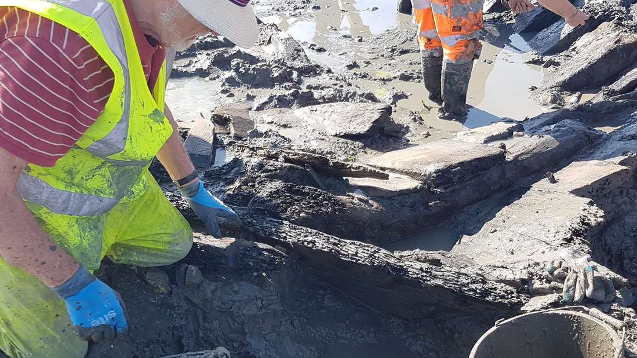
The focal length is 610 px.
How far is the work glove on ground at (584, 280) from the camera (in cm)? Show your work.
Edges: (545, 265), (614, 297)
Physical size ≈ 35.8 cm
Size in pixels = √((614 − 545)² + (297 − 265)²) = 76 px
Distance from the camera = focal length × physical size ÷ size in pixels = 610 × 35.8 ÷ 76 = 287.3 cm
